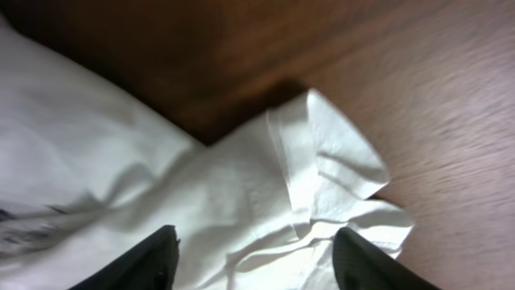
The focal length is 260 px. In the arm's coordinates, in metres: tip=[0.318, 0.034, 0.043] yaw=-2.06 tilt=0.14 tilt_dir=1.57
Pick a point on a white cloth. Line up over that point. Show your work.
White cloth: at (258, 198)
Where the gripper would land: (266, 171)
Error right in the picture ≈ -0.004 m
Error up in the picture ≈ -0.016 m
Picture right, in the arm's axes = (cos(yaw), sin(yaw)) = (cos(-2.06), sin(-2.06)) = (-0.470, -0.883)
Picture up, in the arm's axes = (-sin(yaw), cos(yaw)) = (0.883, -0.470)
Move = error right × picture right + error up × picture up = -0.004 × (-0.470, -0.883) + (-0.016) × (0.883, -0.470) = (-0.012, 0.011) m
New position = tip + move = (0.318, 0.034) + (-0.012, 0.011) = (0.306, 0.045) m
Length of the move = √((-0.012)² + 0.011²) = 0.016 m
Lined up before the move (within 0.02 m)? 0.016 < 0.02, so yes
